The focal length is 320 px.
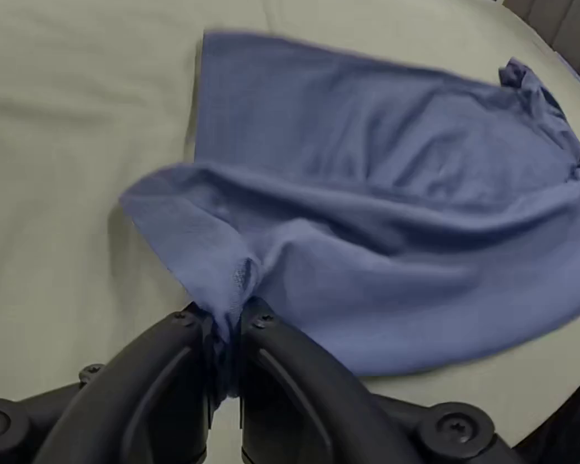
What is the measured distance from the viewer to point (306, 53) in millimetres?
300

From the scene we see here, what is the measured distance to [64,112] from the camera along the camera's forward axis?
201mm

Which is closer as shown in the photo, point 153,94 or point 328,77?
point 153,94

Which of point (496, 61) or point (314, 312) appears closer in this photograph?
point (314, 312)

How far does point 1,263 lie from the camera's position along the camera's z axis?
0.139m

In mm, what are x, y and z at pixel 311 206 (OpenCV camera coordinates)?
(13, -15, 193)

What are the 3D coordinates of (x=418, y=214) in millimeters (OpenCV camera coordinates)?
(85, -8, 200)

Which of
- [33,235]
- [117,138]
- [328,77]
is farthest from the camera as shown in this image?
[328,77]

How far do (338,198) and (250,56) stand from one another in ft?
0.605

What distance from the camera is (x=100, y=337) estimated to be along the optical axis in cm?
14.4

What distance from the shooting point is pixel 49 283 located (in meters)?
0.146

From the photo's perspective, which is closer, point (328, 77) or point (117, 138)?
point (117, 138)

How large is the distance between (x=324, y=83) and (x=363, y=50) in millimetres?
125

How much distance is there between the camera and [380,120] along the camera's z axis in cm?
26.5

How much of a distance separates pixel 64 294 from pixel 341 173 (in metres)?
0.194

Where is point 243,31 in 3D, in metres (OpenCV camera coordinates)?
(-0.047, -0.229, 0.309)

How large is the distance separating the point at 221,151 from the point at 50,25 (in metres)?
0.319

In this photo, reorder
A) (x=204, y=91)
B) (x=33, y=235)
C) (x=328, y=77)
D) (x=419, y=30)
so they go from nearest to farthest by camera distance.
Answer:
1. (x=33, y=235)
2. (x=204, y=91)
3. (x=328, y=77)
4. (x=419, y=30)

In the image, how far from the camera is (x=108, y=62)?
0.790 ft

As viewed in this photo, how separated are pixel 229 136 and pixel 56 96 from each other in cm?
16.6

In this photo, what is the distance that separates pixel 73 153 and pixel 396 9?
595 mm

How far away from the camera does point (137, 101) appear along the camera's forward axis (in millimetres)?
224

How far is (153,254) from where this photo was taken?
0.567 feet
